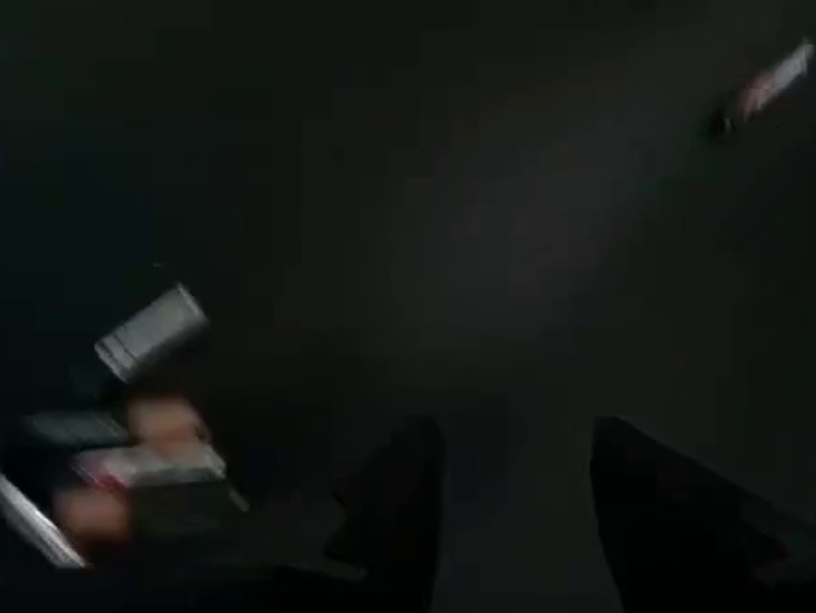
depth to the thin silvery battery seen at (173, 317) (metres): 0.197
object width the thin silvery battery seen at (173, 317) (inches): 0.6
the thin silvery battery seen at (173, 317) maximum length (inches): 1.4
